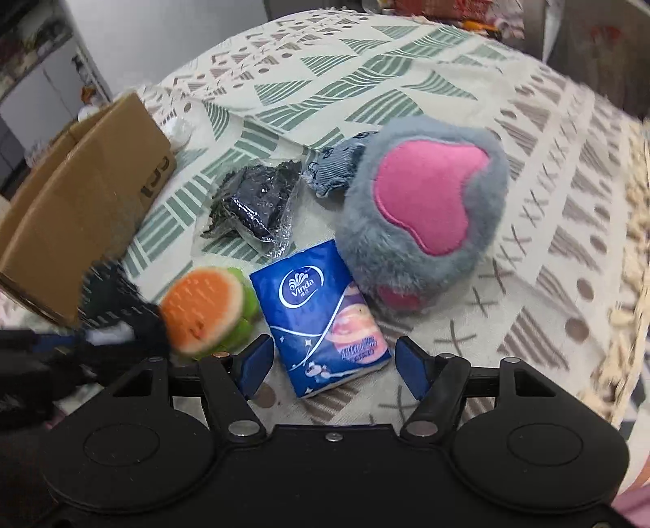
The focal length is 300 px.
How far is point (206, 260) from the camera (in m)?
0.197
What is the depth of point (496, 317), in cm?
15.0
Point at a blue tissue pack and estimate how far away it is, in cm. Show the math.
Location: (328, 338)
Endpoints: (293, 255), (346, 380)
Size in the image = sqrt((346 - 293)^2 + (380 - 255)^2) = 136 px
Physical size: about 7.0 cm
Distance = focal length * physical size / size in the image = 300 * 7.0 / 136 = 15.4 cm
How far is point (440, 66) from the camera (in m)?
0.286
